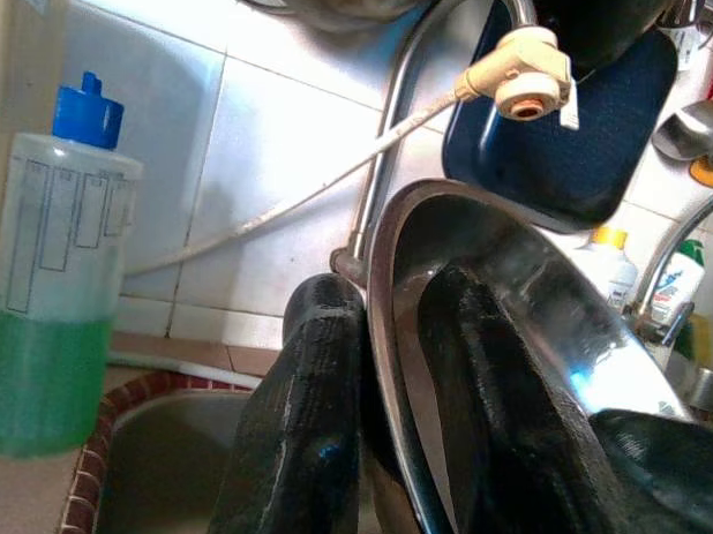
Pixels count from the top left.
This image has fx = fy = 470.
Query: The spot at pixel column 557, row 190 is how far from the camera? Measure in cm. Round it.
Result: 54
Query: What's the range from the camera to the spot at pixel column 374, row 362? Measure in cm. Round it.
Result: 8
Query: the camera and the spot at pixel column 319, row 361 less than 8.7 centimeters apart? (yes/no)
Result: yes
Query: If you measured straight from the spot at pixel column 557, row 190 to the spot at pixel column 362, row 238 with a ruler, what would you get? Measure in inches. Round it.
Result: 10
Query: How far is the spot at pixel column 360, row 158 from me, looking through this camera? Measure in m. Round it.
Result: 0.41
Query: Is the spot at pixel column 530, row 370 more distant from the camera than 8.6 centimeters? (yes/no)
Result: no
